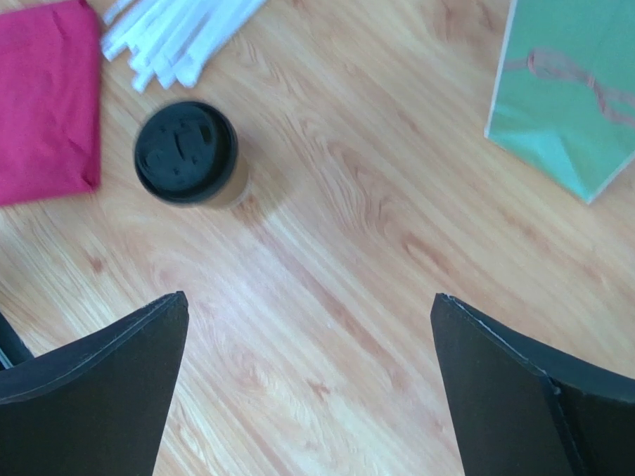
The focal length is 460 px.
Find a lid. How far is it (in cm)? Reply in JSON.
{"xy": [185, 150], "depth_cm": 36.4}
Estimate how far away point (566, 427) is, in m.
0.07
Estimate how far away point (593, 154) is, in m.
0.34
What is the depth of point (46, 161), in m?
0.47
